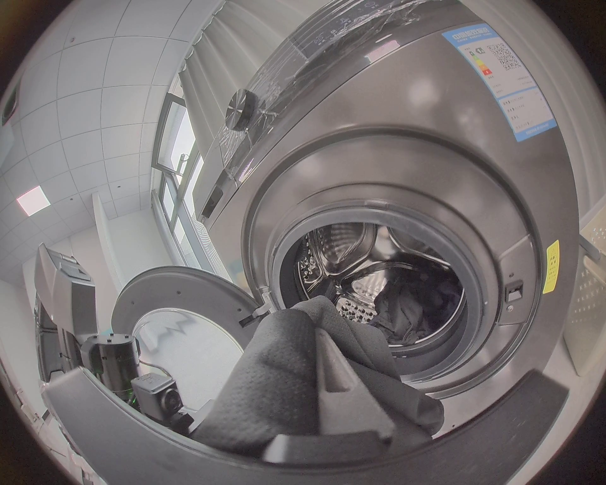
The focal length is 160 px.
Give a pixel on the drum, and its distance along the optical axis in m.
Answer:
[410, 304], 0.281 m

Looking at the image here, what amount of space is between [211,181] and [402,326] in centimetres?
45.7

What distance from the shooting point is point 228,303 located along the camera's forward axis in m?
0.287

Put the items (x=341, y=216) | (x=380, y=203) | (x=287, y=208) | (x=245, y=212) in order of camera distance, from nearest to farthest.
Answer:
(x=380, y=203), (x=341, y=216), (x=287, y=208), (x=245, y=212)

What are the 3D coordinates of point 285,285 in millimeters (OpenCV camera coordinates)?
(-33, 77, 286)

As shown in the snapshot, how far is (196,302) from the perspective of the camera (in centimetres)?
27.3

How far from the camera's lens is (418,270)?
15.15 inches

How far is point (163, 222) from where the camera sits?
272.2cm

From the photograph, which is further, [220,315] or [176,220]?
[176,220]

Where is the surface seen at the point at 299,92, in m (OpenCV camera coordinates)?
(-0.005, -0.152, 0.131)

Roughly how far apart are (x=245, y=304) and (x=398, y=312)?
0.305 metres

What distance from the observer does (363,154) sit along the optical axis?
135mm

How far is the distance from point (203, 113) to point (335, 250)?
141.9 centimetres

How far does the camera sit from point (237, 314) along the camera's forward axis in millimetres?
289

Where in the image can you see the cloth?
(284, 379)

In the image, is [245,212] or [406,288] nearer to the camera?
[245,212]

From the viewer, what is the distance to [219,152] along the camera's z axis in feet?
0.773

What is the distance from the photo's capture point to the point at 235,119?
0.572 feet
